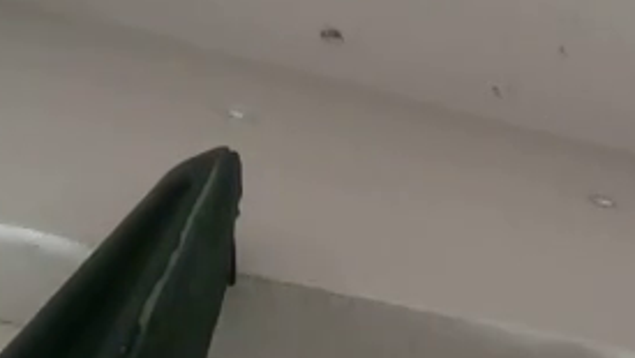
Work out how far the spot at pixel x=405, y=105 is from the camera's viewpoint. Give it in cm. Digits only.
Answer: 22.1
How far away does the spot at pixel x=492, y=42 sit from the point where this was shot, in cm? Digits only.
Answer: 22.4
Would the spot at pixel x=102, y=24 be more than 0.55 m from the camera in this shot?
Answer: Nope
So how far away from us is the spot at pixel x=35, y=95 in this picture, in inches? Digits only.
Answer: 7.2
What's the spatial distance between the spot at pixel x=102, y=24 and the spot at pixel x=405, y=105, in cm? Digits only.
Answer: 8.8
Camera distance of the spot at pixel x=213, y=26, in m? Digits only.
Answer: 0.232
